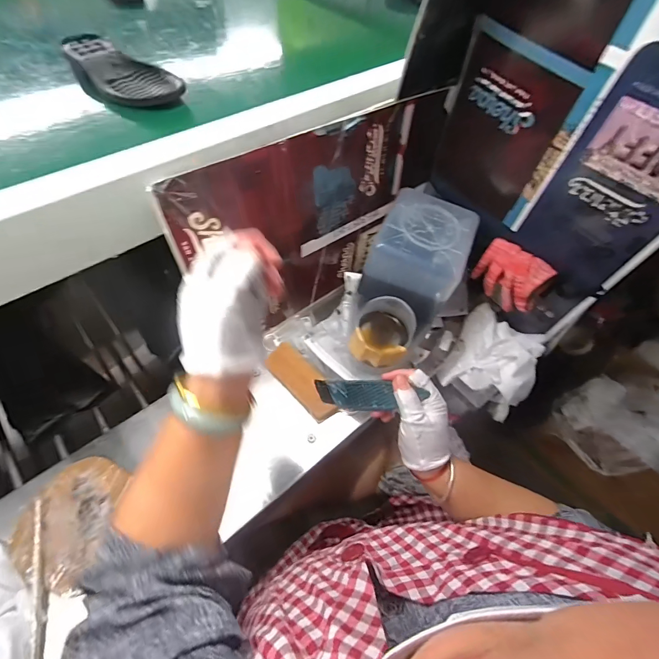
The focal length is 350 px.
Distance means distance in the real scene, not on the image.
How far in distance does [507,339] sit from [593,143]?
0.312 m

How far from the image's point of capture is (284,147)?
1.361 feet

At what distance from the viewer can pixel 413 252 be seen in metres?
0.484

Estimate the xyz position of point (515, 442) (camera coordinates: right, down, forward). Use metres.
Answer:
(0.592, 0.361, 1.119)

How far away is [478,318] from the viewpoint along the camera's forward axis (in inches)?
24.21

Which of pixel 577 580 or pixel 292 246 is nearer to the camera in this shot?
pixel 577 580

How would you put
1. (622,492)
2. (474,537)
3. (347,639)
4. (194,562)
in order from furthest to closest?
(622,492), (474,537), (194,562), (347,639)

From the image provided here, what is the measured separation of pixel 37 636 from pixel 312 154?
0.651m

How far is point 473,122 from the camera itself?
515 mm

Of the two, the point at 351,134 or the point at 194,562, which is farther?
the point at 351,134

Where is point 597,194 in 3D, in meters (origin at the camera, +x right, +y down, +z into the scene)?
(0.324, -0.164, 0.424)

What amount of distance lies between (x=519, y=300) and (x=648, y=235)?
0.164m

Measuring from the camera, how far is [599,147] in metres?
0.396

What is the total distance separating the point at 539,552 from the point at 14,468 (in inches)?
27.63

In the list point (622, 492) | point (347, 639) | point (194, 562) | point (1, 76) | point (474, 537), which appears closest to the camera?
point (347, 639)

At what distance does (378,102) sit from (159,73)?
0.922 feet

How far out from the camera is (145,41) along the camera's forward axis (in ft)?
1.775

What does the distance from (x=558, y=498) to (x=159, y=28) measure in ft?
4.854

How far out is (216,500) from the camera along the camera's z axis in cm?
31.9

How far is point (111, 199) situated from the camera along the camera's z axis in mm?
349

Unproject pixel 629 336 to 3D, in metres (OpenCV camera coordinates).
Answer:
(0.882, 0.022, 1.032)

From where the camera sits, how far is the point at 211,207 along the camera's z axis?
0.407 m

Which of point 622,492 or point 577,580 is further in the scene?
point 622,492
